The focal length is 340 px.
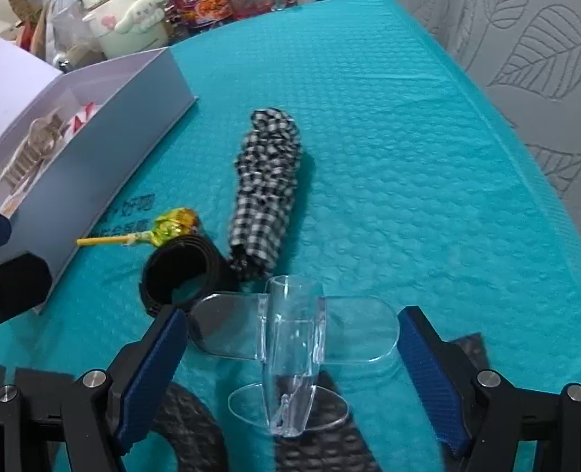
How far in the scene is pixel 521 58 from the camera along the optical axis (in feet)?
0.802

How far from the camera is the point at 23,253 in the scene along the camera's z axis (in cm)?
8.3

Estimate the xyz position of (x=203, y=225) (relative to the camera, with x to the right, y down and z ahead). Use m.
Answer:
(-0.048, -0.005, 0.183)

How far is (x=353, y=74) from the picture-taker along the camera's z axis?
221mm

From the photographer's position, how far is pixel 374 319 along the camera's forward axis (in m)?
0.130

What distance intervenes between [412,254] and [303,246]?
0.165ft

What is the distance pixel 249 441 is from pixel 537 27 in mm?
393

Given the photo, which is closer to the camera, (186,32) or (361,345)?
(361,345)

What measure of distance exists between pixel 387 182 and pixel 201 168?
11.8 cm

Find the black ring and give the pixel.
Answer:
(180, 272)

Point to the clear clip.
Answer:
[294,349]

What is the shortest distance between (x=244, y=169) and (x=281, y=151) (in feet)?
0.068

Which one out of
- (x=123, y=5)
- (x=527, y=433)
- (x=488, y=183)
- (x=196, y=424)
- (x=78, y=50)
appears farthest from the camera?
(x=78, y=50)

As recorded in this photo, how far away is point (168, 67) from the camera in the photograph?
0.234m

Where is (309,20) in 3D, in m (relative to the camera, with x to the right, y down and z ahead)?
(0.019, -0.214, 0.285)

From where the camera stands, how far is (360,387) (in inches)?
4.57

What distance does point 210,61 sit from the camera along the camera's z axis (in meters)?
0.301

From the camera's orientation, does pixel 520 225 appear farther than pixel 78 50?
No

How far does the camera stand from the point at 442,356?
7.9 centimetres

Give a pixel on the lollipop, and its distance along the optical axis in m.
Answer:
[169,229], 0.158 m
